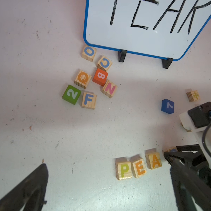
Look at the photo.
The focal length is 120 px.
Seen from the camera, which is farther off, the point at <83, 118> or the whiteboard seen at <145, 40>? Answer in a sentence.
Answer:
As for the point at <83, 118> and the whiteboard seen at <145, 40>, the farther away is the whiteboard seen at <145, 40>.
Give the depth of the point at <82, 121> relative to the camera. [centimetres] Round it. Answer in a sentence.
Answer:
The distance between the lens and the point at <82, 121> is 26 cm.
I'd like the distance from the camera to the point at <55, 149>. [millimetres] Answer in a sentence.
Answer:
Seen from the camera, the point at <55, 149> lies at a depth of 230 mm.
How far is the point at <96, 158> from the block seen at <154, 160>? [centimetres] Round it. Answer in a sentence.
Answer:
A string stretched from the point at <96, 158> to the block seen at <154, 160> would measure 13 cm.
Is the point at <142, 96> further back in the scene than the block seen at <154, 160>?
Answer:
yes
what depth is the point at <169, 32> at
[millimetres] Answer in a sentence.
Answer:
The camera is separated from the point at <169, 32> by 297 mm.
